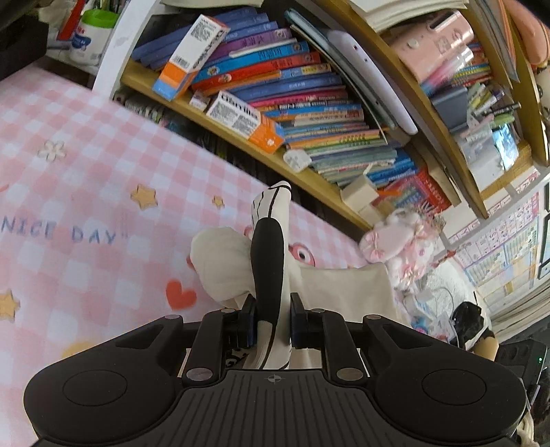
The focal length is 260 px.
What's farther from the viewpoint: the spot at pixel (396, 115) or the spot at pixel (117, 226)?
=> the spot at pixel (396, 115)
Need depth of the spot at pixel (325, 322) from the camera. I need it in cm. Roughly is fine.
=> roughly 9 centimeters
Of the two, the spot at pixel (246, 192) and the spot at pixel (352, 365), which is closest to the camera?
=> the spot at pixel (352, 365)
